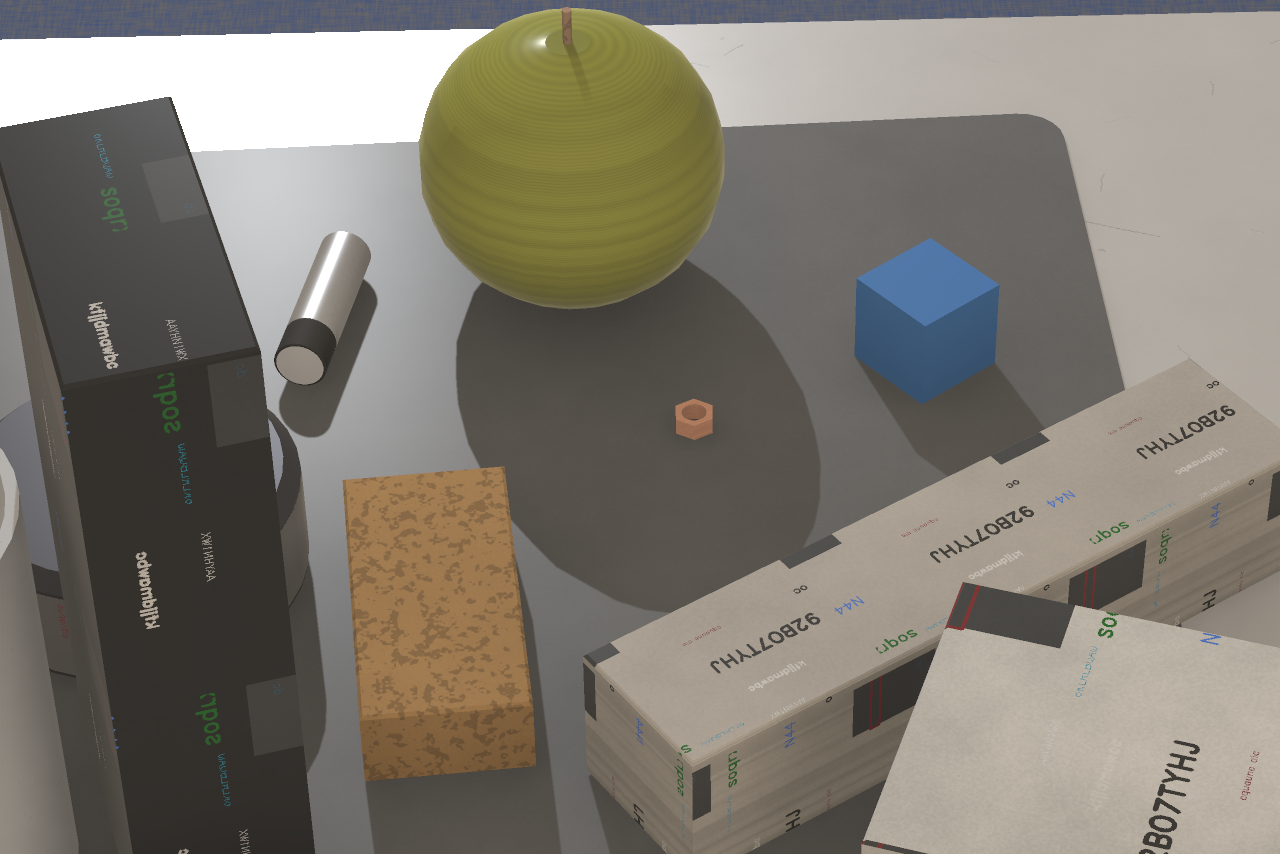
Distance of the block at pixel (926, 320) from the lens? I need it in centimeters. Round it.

96 centimeters.

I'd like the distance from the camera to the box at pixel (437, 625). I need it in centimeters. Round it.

88 centimeters.

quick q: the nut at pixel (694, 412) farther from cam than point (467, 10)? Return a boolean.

False

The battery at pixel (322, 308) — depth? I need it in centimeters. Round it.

99 centimeters.

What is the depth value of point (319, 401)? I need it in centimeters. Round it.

98 centimeters.

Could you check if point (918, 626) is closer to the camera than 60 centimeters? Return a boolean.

False

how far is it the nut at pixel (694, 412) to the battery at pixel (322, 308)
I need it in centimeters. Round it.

10 centimeters.

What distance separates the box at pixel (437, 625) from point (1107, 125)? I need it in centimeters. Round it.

30 centimeters.

